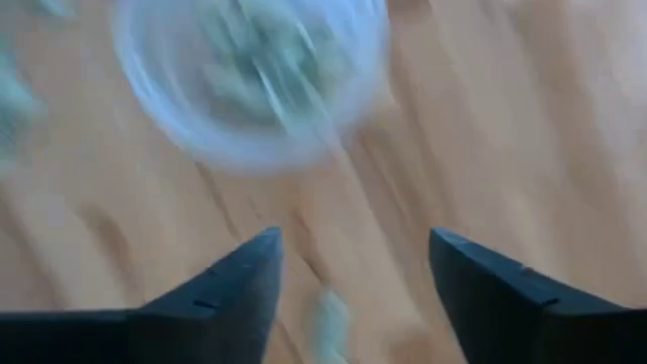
Does the cup at (x=253, y=70) sit beyond the 5.3 inches mark from the camera? -> Yes
Does point (x=455, y=302) sit beyond the 5 inches mark from the camera? -> No
Does point (x=449, y=245) sit beyond the 2.6 inches mark from the camera? -> Yes
Does point (x=594, y=123) sit beyond the 20 inches mark from the camera? -> No
